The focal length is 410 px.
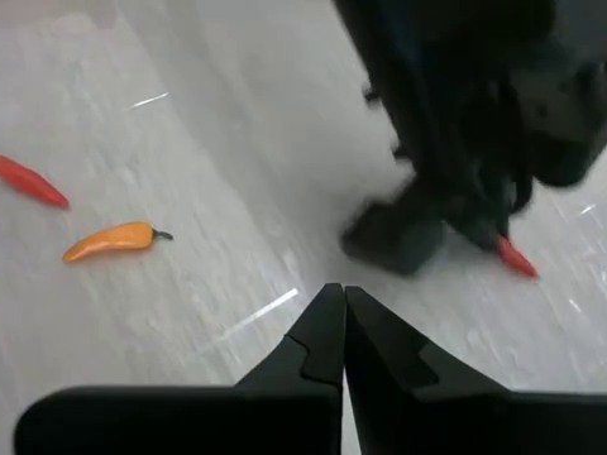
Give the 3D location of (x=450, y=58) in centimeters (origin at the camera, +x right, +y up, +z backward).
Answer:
(5.6, 6.4, -15.5)

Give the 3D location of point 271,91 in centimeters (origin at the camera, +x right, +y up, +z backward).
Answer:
(-2.6, 11.0, -33.4)

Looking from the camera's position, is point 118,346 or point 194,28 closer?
point 118,346

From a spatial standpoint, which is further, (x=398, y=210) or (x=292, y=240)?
(x=292, y=240)

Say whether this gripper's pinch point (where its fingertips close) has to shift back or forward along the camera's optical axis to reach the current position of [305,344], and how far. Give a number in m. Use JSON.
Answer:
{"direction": "back", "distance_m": 0.038}

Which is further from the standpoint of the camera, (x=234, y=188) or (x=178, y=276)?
(x=234, y=188)

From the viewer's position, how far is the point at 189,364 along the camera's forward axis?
0.800ft

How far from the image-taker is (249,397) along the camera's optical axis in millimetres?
35

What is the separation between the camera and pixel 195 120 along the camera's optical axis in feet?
1.026

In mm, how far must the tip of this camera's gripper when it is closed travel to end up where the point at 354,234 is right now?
129

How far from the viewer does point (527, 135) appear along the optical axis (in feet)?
0.633

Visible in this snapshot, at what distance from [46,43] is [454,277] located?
0.360 meters

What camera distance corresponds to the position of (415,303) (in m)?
0.278

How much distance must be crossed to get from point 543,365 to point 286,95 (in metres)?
0.275

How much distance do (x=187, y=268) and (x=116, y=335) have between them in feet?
0.187

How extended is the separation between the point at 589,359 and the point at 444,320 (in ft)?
0.351

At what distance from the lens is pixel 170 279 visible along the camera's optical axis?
26.2 cm

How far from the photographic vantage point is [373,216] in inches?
9.33

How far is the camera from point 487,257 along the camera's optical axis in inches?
11.77

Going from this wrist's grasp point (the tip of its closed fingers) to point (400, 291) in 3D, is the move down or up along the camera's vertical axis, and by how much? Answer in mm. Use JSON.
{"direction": "down", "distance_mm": 24}

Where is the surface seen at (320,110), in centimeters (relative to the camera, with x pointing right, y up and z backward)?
(1.4, 9.5, -33.3)

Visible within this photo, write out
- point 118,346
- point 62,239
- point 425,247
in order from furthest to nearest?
point 62,239 > point 118,346 > point 425,247

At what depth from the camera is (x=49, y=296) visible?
24.8cm

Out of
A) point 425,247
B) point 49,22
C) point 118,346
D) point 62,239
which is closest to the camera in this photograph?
point 425,247

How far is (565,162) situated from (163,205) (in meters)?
0.238

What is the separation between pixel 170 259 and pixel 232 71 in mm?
167

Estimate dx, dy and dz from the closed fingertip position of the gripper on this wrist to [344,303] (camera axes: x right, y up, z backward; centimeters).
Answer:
(-0.3, 0.2, 1.7)
